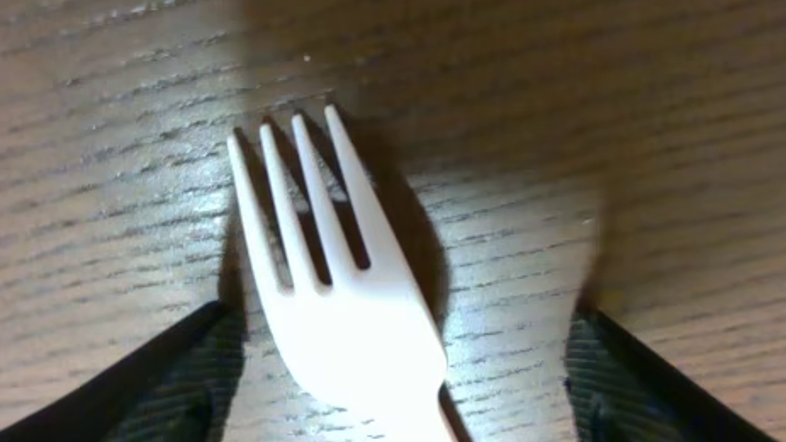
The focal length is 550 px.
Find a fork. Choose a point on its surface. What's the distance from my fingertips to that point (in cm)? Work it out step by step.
Where the fingertips would meet: pixel (399, 349), depth ≈ 9.5 cm
Fork: pixel (355, 334), depth ≈ 8.4 cm
Ahead = object depth - fingertip depth = 8.4 - 9.5 = -1.1 cm
Right of the fingertips ≈ -0.7 cm
Down from the fingertips ≈ -0.6 cm
Distance = √(ahead² + right² + down²) = √((-1.1)² + (-0.7)² + (-0.6)²) = 1.4 cm
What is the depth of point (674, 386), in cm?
6.8
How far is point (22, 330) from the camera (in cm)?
10.0
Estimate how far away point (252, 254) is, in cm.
8.4
